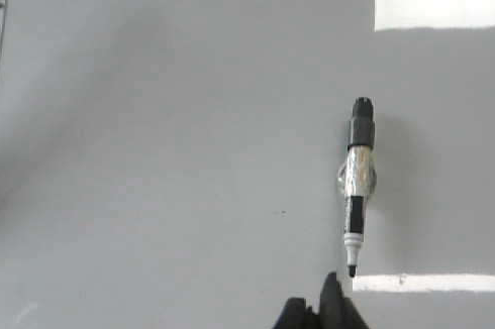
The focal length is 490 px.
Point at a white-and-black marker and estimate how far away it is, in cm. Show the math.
Pixel: (357, 176)
Edges: (357, 99), (357, 264)
Size in the image = 264 - 99 = 165 px
Real size: about 12.5 cm
Depth = focal length * real size / size in the image = 490 * 12.5 / 165 = 37.1 cm
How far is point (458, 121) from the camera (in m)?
0.395
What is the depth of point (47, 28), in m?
0.401
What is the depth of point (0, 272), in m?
0.363
